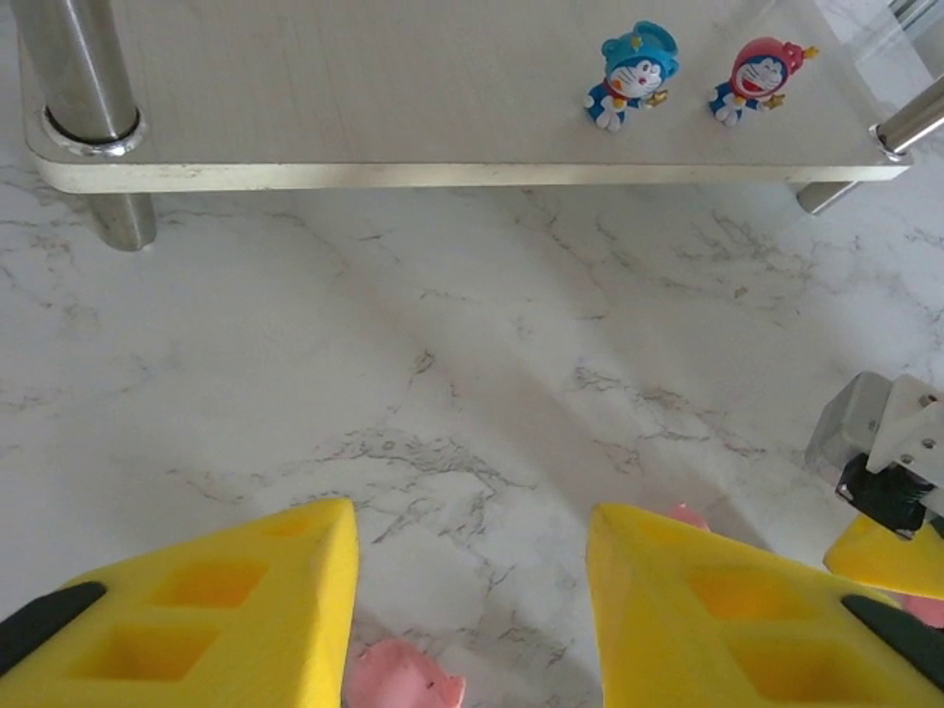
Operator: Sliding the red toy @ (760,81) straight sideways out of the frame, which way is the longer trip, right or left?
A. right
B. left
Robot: B
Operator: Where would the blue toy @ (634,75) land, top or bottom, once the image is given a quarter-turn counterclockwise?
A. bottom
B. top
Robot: B
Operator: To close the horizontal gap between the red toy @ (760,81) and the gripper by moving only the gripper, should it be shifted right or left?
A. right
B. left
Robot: A
